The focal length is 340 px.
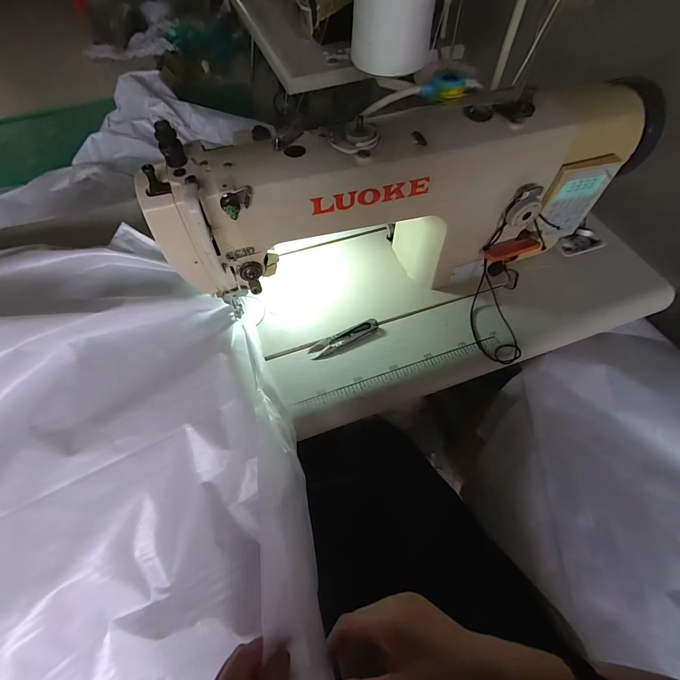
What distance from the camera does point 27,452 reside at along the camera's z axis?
0.354 metres

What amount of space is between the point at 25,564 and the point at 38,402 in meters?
0.156

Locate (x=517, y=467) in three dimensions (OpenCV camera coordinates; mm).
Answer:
(312, 224, 603)

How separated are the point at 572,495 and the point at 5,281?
86.8cm

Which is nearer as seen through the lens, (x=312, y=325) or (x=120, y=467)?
(x=120, y=467)

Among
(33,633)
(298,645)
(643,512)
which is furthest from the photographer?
(643,512)

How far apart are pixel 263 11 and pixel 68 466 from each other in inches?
59.88

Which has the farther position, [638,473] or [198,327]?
[638,473]

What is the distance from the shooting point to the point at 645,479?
563mm

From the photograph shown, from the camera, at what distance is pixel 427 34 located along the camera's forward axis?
2.074ft

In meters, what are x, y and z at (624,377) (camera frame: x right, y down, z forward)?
(0.517, 0.069, 0.624)

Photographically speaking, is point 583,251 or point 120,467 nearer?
point 120,467

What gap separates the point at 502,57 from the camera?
2.018 ft

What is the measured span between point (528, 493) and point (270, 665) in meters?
0.481

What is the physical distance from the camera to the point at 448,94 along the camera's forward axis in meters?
0.394

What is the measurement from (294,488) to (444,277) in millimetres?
355

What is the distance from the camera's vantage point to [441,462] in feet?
3.821

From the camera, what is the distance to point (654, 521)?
526 mm

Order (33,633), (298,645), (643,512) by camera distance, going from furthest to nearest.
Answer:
1. (643,512)
2. (33,633)
3. (298,645)

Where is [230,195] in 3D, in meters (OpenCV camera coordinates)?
(-0.098, -0.129, 0.306)

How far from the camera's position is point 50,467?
0.350 m

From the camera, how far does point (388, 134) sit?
0.349 meters

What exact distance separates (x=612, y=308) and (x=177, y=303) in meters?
0.642
